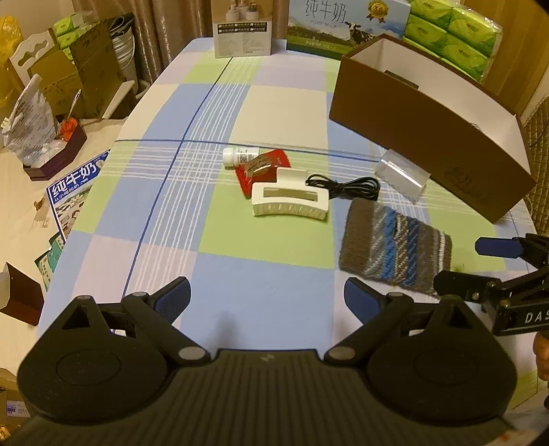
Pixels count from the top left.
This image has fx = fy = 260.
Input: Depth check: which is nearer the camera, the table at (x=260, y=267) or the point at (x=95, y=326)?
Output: The point at (x=95, y=326) is nearer.
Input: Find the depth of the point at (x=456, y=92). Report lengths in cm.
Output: It's 38.7 cm away.
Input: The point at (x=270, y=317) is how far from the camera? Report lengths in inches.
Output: Roughly 9.3 in.
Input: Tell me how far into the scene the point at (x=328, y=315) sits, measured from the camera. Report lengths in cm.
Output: About 23.9 cm.
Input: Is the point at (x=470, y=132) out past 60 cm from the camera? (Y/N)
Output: N
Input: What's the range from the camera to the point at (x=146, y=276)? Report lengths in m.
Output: I'd say 0.249 m.
